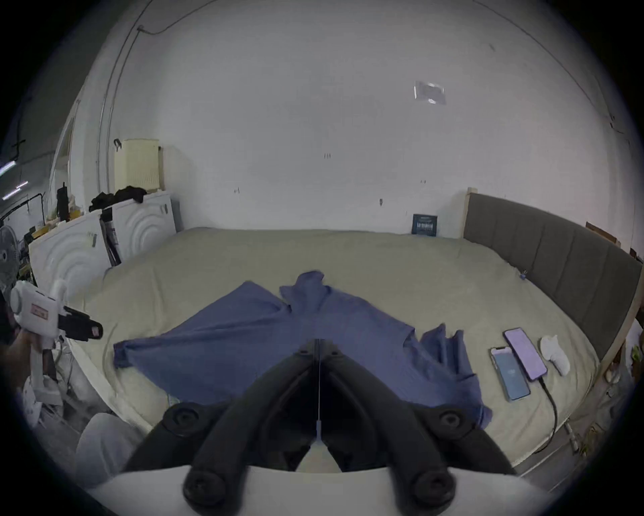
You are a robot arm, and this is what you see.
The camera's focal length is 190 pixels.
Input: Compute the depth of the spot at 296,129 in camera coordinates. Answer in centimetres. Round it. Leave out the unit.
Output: 101
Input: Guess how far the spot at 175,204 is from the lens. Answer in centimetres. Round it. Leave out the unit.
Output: 131
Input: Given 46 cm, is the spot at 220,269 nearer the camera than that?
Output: no
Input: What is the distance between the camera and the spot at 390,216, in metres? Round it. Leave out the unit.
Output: 1.14
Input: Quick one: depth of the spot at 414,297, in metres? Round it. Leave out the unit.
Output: 0.48
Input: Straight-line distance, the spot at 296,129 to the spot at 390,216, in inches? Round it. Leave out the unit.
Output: 32
